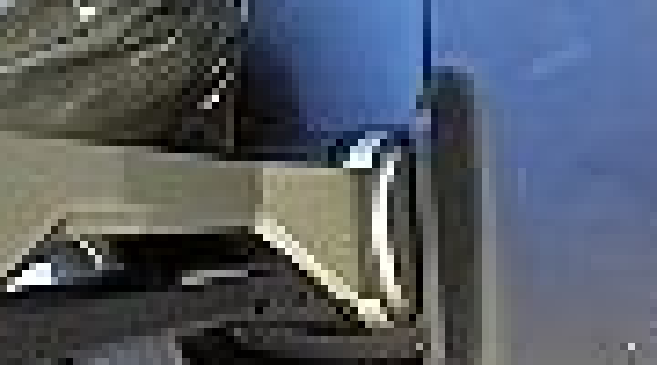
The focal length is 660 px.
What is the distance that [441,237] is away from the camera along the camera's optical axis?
407 millimetres

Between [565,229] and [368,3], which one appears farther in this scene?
[368,3]

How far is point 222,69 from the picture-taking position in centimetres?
44.1

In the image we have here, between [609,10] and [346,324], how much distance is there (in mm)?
250

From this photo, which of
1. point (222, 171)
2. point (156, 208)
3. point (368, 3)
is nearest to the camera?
point (156, 208)

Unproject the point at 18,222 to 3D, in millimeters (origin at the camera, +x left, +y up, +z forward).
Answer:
(88, -11, 189)

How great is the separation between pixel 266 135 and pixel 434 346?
21.2 centimetres

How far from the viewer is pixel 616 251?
0.374 meters

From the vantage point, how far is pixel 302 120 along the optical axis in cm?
48.9

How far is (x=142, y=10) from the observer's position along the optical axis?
1.225 feet

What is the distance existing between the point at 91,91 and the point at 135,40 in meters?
0.038

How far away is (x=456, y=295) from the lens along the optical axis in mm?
400

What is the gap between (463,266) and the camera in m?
0.402

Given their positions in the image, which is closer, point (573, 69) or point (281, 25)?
point (573, 69)

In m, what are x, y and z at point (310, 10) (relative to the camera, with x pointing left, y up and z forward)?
(0.014, 0.134, 0.509)

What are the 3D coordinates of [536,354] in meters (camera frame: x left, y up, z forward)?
(-0.120, -0.099, 0.385)

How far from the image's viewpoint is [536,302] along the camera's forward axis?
38.7 centimetres

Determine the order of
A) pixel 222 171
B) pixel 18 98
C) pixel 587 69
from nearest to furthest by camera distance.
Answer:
pixel 222 171
pixel 18 98
pixel 587 69

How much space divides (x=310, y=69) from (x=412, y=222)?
0.524ft

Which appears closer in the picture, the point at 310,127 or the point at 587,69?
the point at 587,69

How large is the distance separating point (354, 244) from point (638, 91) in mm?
191

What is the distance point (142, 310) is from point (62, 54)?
6.57 inches

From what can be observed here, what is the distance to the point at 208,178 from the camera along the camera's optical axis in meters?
0.265
